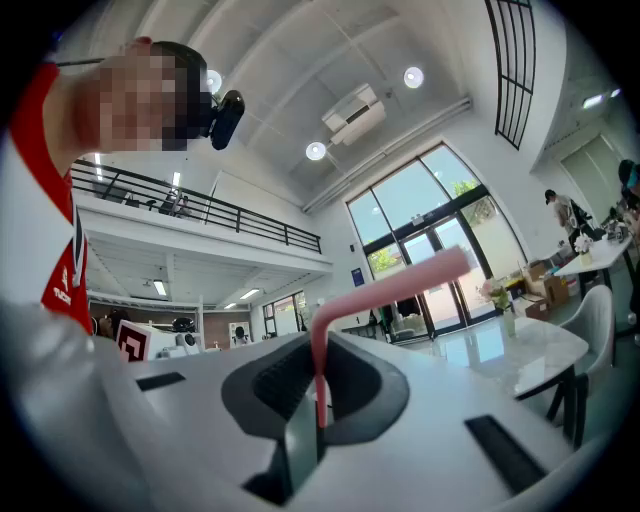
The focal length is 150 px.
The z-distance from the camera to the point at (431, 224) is 10 feet.
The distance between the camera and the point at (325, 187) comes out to 16 feet.
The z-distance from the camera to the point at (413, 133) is 10 feet.
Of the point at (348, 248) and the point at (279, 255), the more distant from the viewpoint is the point at (348, 248).
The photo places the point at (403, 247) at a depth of 11 feet.
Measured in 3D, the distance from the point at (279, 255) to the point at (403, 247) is 10 feet.
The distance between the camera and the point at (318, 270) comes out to 13 feet.
